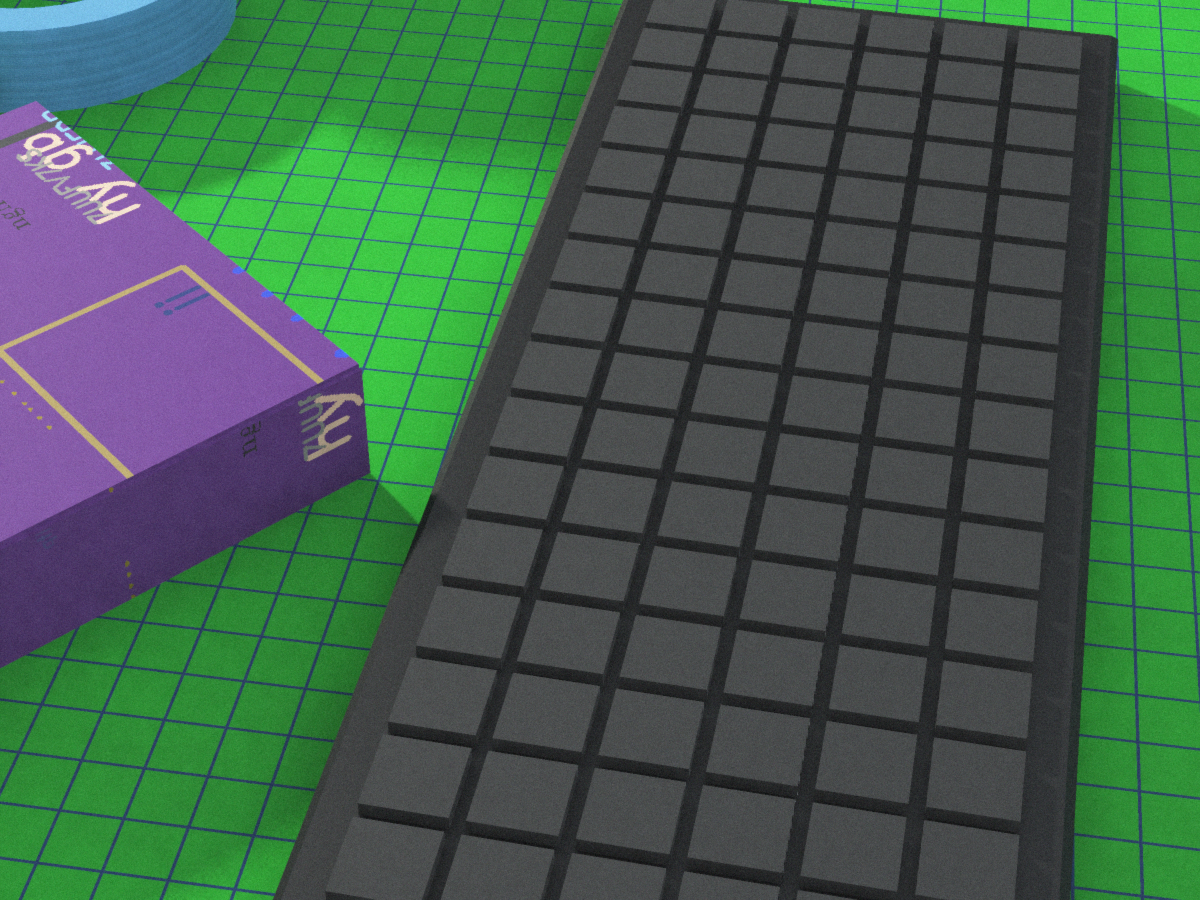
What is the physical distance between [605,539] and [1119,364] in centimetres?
13.9

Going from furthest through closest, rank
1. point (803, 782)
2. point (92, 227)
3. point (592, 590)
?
point (92, 227), point (592, 590), point (803, 782)

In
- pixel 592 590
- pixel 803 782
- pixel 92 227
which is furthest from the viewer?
pixel 92 227

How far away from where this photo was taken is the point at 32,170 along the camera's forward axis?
0.50m

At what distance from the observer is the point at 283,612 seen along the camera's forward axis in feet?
1.44

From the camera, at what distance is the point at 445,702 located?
1.307 ft

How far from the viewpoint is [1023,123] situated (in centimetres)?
54.2

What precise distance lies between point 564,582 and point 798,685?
0.164 feet

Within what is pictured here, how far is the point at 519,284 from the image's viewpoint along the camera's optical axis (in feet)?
1.63

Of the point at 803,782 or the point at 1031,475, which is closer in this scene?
the point at 803,782

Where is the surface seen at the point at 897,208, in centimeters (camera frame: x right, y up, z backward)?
(6.9, 5.6, -51.5)

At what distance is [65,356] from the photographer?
1.487 ft

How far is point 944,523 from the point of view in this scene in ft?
1.44

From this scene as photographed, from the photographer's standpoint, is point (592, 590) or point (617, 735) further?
point (592, 590)

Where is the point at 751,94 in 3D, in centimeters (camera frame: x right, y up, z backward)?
(3.7, 8.8, -55.1)

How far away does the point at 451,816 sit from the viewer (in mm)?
381

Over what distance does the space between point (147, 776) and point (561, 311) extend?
0.459 feet

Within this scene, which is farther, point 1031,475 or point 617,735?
point 1031,475

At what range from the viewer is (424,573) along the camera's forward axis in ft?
1.40

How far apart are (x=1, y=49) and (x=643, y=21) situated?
16.4 centimetres

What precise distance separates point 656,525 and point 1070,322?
113mm

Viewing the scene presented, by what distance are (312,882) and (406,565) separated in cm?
7.8

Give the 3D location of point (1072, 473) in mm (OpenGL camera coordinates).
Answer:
(95, -5, -450)
